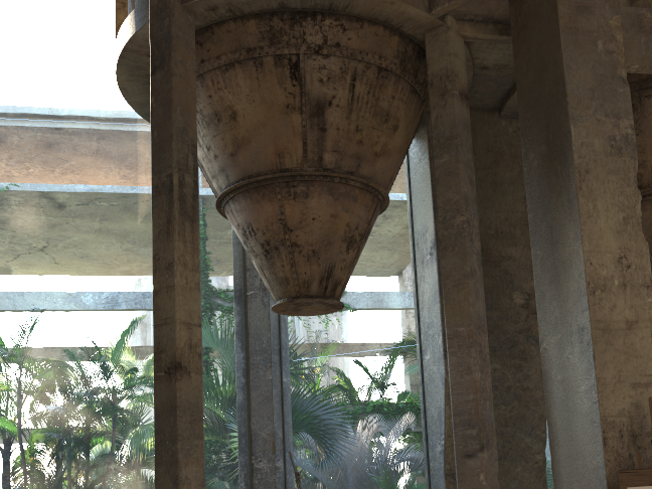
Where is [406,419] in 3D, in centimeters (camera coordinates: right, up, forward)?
(431, -930, 4641)

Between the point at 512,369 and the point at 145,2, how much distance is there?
5860 mm

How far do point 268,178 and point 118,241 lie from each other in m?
42.6

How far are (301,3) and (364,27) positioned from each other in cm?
72

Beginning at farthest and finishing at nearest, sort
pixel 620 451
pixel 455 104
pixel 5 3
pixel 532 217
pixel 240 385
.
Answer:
pixel 240 385 → pixel 5 3 → pixel 455 104 → pixel 532 217 → pixel 620 451

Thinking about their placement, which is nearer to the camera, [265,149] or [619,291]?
[619,291]

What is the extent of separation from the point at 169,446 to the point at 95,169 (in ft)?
145

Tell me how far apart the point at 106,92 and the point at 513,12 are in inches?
788

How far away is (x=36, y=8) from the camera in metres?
27.6

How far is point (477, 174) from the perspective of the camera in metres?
11.5

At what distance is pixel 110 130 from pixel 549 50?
42.1m

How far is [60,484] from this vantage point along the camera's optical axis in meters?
37.8

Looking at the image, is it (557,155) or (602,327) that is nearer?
(602,327)

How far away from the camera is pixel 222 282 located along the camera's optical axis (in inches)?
2456

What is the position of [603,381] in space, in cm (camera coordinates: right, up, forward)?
(230, -113, 712)

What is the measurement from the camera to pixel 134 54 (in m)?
10.0

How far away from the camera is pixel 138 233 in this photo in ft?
165

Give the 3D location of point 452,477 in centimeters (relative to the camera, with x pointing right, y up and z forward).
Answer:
(154, -285, 1054)

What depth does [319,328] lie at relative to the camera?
198 feet

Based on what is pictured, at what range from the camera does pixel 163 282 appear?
831 cm

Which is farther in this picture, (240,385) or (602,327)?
(240,385)

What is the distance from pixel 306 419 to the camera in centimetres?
4216

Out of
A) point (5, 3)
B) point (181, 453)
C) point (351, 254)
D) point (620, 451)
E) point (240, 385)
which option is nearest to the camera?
point (620, 451)
